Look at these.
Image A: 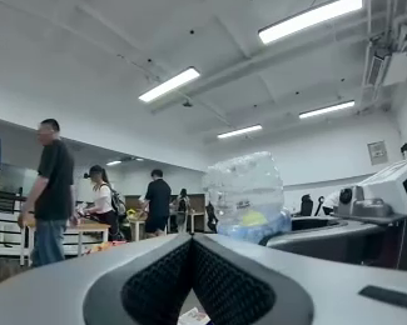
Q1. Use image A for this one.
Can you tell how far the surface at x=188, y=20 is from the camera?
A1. about 2.34 metres

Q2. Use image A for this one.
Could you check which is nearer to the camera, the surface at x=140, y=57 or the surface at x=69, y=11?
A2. the surface at x=69, y=11

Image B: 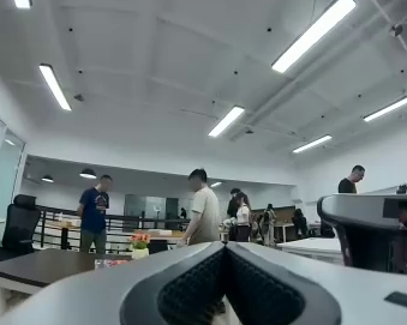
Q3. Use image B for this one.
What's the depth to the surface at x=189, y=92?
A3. about 3.69 metres

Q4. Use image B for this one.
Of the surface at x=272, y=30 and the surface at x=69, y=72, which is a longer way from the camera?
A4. the surface at x=69, y=72

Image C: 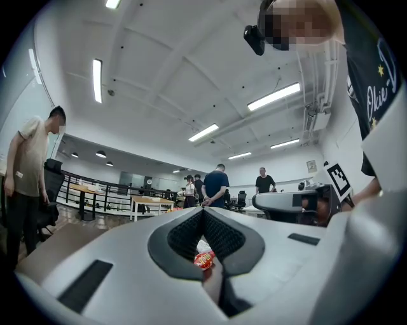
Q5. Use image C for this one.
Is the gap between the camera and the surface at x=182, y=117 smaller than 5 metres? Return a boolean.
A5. true

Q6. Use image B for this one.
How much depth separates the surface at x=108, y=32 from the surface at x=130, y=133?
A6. about 2.01 metres

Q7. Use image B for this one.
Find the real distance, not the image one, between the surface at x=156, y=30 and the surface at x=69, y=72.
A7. about 2.04 metres

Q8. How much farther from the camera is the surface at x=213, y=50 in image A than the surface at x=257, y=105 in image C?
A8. 1.24 metres

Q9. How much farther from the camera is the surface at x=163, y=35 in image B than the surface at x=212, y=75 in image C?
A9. 0.63 metres

